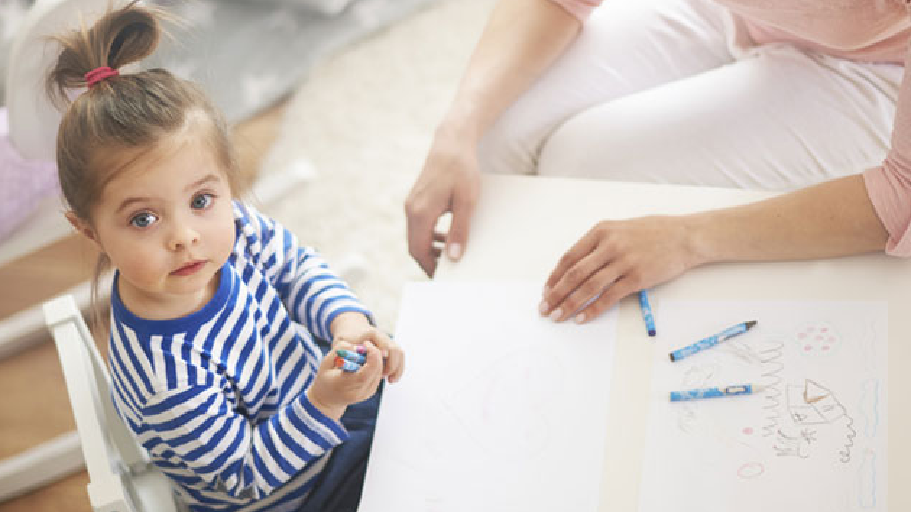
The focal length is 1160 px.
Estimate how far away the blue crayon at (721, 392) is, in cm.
96.5
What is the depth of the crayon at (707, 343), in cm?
99.7
